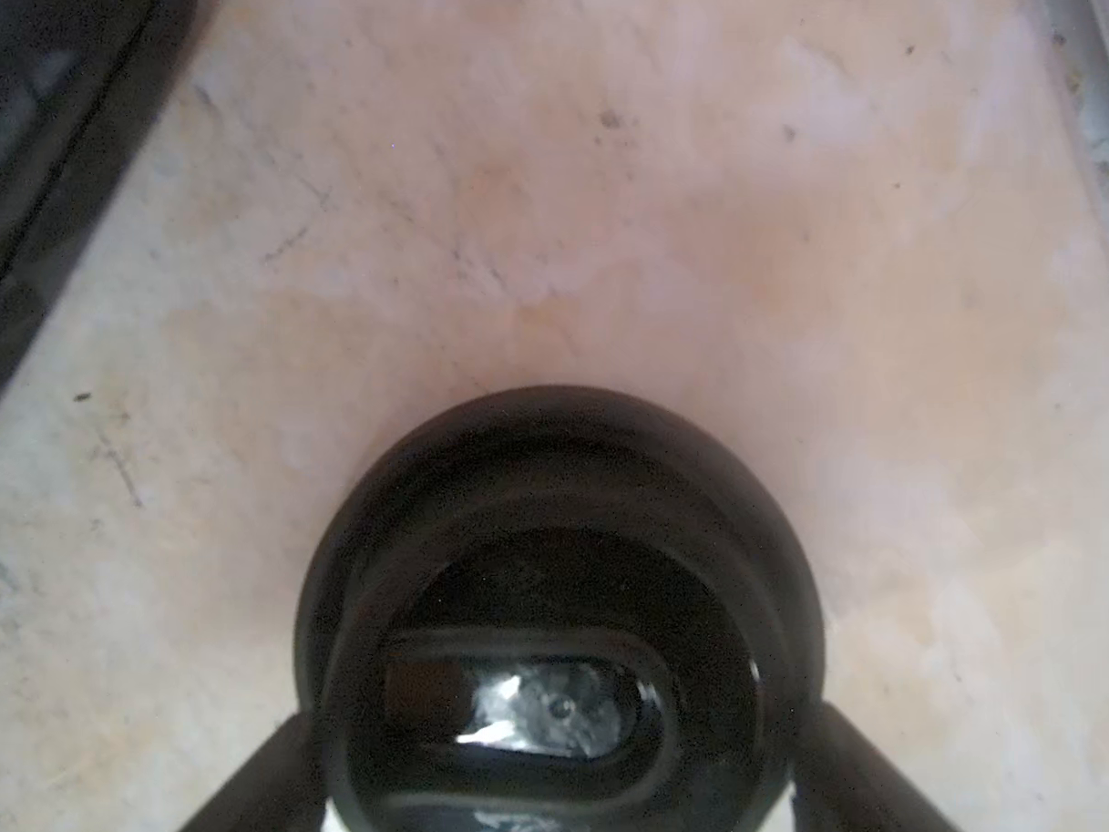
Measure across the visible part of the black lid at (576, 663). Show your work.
Actual span ≈ 8.0 cm
Opposite edges: (310, 568), (793, 741)
Apparent span = √((793 − 310)² + (741 − 568)²) = 513 px
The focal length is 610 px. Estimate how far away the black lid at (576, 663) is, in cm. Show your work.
Depth = focal length × actual span / apparent span = 610 × 8.0 / 513 = 9.5 cm
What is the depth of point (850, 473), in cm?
10.5
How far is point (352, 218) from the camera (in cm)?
9.7
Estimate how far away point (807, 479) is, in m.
0.105
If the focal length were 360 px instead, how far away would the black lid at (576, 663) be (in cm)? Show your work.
Depth = focal length × actual span / apparent span = 360 × 8.0 / 513 = 5.6 cm
